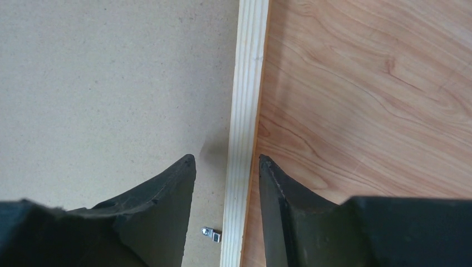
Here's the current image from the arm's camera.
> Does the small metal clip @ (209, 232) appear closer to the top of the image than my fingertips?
nope
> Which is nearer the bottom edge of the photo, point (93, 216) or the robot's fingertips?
point (93, 216)
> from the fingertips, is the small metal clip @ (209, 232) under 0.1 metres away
yep
